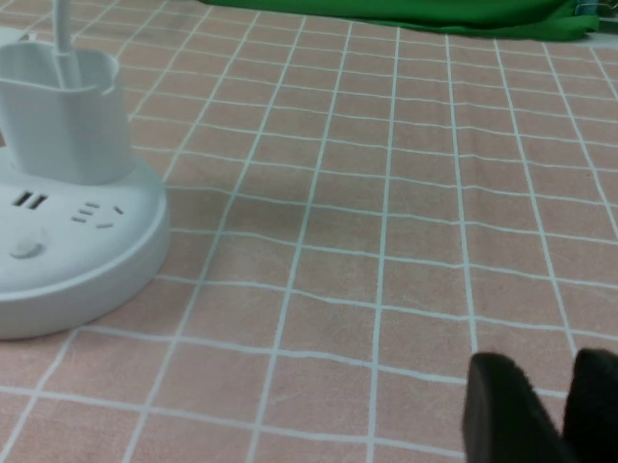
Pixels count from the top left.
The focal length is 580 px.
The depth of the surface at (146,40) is 0.514 m.
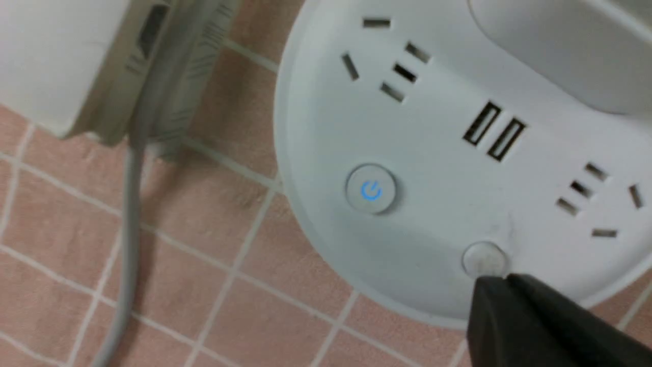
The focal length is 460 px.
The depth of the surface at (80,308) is 0.202 m.
